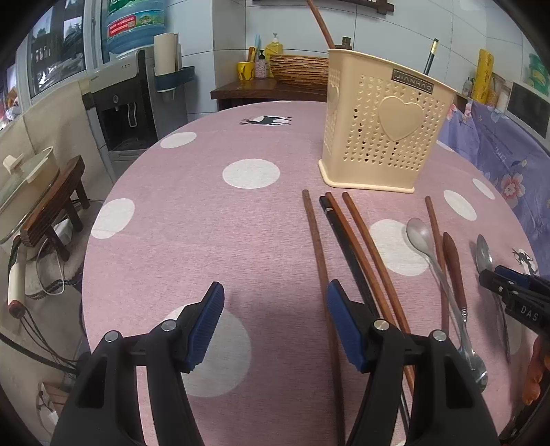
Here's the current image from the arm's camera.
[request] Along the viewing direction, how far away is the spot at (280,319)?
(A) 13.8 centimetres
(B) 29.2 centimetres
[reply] A
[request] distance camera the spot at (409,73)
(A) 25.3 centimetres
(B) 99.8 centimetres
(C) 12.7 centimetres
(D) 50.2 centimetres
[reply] C
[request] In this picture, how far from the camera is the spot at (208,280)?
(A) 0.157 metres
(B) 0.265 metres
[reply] A
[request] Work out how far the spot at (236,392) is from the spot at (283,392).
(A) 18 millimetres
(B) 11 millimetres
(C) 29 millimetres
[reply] C
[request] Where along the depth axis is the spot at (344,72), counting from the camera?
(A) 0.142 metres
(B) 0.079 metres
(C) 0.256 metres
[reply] A
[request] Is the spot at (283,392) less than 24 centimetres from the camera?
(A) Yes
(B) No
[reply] A
